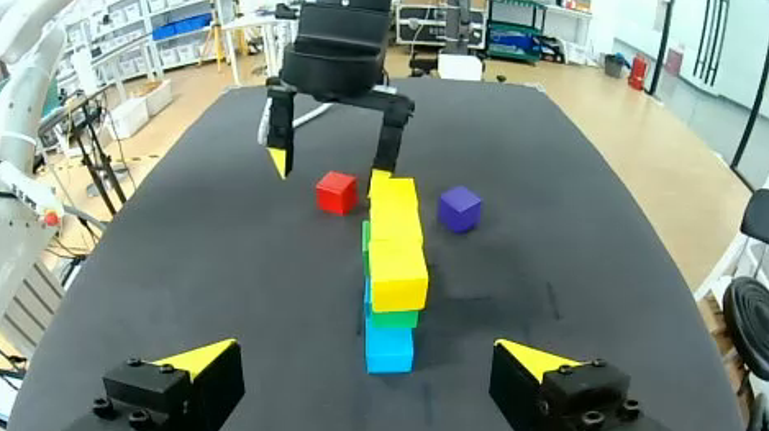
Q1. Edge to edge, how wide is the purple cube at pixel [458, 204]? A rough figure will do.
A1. ~4 cm.

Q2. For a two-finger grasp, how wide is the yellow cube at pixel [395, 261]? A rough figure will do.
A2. ~3 cm.

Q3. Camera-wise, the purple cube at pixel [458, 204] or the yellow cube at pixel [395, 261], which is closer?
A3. The yellow cube.

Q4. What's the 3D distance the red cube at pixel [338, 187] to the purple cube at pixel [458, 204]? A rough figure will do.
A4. ~12 cm.

